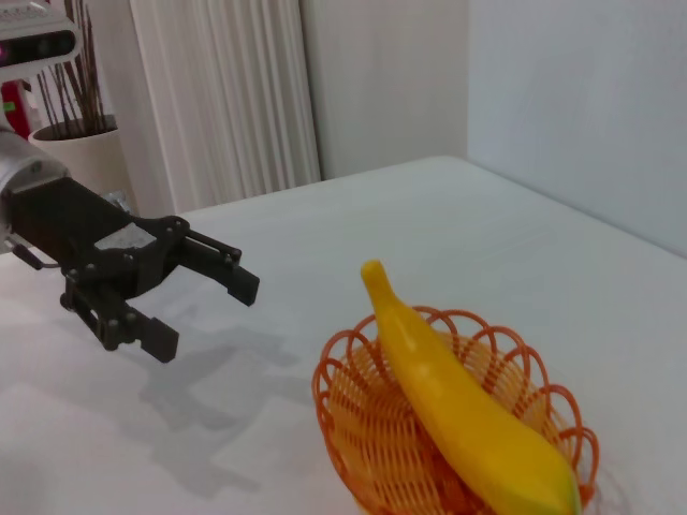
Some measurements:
[INFO] the point at (212,436) z distance from camera: 15.3 inches
[INFO] the point at (655,395) vs the point at (633,182) farther: the point at (633,182)
[INFO] pixel of the curtain: (227,97)
